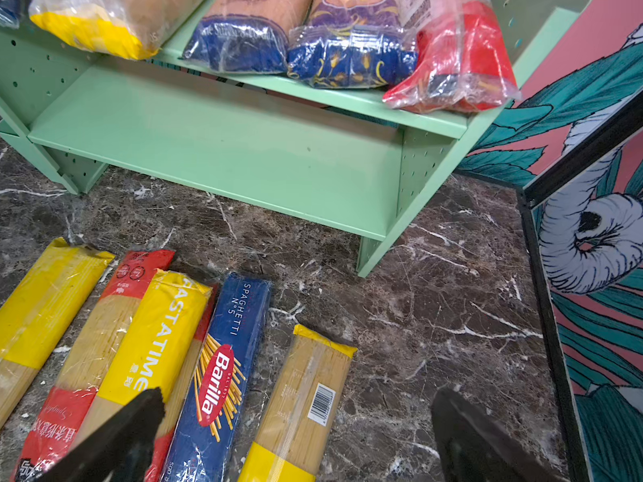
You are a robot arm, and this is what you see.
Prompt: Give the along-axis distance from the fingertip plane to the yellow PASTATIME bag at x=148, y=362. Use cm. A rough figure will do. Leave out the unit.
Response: 16

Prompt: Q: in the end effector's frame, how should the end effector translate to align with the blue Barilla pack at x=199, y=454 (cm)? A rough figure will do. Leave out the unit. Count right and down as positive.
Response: -10, 22

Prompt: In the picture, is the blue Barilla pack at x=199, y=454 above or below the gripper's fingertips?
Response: Below

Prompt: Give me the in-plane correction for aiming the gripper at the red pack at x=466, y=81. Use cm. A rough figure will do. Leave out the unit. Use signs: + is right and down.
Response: 10, -10

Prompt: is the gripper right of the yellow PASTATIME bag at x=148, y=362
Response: Yes

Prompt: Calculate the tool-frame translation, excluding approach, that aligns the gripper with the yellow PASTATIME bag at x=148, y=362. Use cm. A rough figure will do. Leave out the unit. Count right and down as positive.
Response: -16, 15

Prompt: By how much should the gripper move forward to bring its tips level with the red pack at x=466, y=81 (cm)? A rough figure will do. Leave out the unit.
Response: 12

